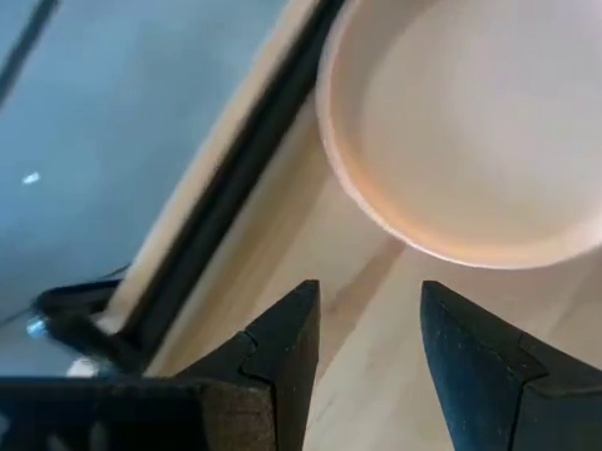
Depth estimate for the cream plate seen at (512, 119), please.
215 mm

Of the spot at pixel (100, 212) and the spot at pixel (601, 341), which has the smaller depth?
the spot at pixel (601, 341)

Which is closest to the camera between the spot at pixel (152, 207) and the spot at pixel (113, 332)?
the spot at pixel (113, 332)

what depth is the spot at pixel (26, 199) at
1350 mm

